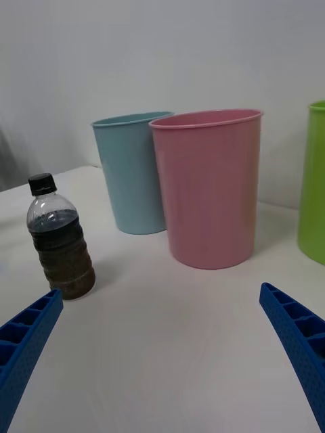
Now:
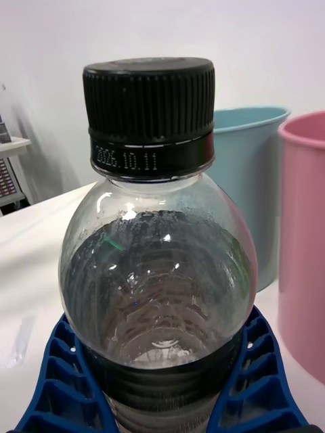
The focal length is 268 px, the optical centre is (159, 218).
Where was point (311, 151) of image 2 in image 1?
[153, 130]
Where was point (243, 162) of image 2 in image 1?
[141, 141]
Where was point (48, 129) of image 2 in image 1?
[17, 128]
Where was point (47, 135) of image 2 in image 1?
[16, 134]
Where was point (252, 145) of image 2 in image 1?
[145, 132]
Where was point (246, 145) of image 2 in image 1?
[141, 132]
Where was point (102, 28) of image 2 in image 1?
[65, 46]
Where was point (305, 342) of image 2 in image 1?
[173, 241]
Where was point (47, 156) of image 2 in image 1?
[16, 154]
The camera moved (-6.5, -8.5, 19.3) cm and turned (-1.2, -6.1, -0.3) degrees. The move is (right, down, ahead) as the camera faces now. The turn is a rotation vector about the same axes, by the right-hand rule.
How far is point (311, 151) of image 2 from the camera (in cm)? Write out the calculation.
In image 1: (153, 130)
Lens distortion: small
With the camera's turn undone = (153, 130) rotated by (1.2, 6.1, 0.3) degrees = (182, 123)
Shift in x = 182 − 311 = -129 px
Pixels from centre = 182 − 159 = 23 px
Depth = (focal length × move right − pixels from centre × move ahead) ÷ shift = (268 × (-6.5) − 23 × 19.3) ÷ (-129) = (-1742 − 443.9) ÷ (-129) = -2185.9 ÷ (-129) = 16.9 cm
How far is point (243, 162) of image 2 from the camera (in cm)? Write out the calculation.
In image 1: (141, 141)
Lens distortion: small
With the camera's turn undone = (141, 141) rotated by (1.2, 6.1, 0.3) degrees = (170, 135)
Shift in x = 170 − 243 = -73 px
Pixels from centre = 170 − 159 = 11 px
Depth = (focal length × move right − pixels from centre × move ahead) ÷ shift = (268 × (-6.5) − 11 × 19.3) ÷ (-73) = (-1742 − 212.3) ÷ (-73) = -1954.3 ÷ (-73) = 26.8 cm
